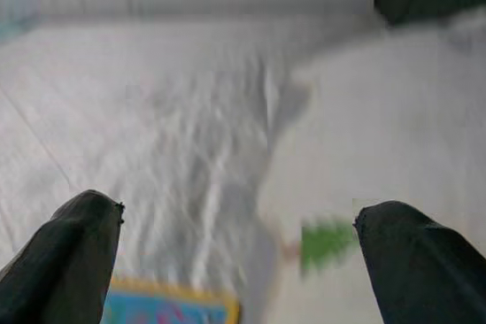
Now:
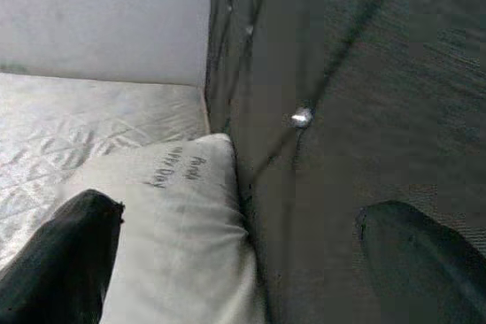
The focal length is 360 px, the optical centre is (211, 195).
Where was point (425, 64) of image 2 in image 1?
out of view
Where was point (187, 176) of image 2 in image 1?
out of view
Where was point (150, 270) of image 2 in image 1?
out of view
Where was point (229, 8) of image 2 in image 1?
out of view
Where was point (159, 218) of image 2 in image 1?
out of view
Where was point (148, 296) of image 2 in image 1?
out of view
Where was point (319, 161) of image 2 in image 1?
out of view
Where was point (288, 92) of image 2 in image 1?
out of view
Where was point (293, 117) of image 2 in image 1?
out of view
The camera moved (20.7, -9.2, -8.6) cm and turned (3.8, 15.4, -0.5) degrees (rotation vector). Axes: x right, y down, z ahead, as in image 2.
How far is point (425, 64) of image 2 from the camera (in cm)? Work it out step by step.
Match in image 1: out of view, so can't triangulate
Estimated depth ≈ 15.8 cm
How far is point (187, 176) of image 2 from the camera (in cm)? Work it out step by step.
Match in image 1: out of view, so can't triangulate
Estimated depth ≈ 49.9 cm
